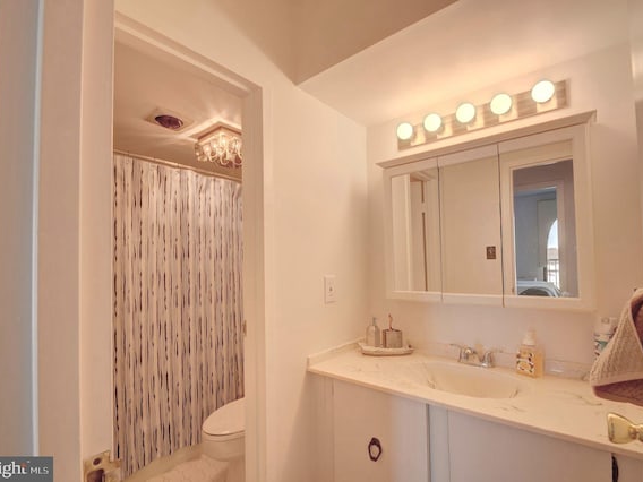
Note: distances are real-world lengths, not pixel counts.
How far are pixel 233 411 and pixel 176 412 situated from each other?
0.45 metres

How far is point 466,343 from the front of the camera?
1349 mm

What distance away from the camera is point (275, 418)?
1.19 m

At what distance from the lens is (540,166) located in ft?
3.74

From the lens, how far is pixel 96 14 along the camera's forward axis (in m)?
0.43

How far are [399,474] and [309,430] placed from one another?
425 millimetres

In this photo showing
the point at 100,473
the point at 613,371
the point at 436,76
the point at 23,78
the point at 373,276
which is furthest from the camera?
the point at 373,276

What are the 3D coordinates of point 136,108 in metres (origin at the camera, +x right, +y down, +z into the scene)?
(-1.02, -0.74, 1.72)

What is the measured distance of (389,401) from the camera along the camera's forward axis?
1.09 meters

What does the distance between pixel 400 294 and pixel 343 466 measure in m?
0.77

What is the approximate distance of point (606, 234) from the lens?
104 cm

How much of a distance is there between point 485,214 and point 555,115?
0.46 metres

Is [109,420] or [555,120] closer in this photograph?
[109,420]

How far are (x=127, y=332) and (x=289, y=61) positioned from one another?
1747 mm

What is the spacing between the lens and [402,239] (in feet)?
5.00

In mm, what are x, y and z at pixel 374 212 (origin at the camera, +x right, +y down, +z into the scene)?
(311, -168, 1711)

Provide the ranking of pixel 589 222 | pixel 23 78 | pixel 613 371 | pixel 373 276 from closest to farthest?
pixel 23 78 < pixel 613 371 < pixel 589 222 < pixel 373 276

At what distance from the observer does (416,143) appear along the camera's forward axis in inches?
60.1

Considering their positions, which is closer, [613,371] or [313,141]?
[613,371]

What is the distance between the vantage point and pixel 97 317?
16.5 inches

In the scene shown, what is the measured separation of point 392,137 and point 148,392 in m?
2.13

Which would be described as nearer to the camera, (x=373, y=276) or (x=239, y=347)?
(x=373, y=276)

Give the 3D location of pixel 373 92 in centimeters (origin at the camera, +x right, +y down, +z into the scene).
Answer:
(25, -70, 139)
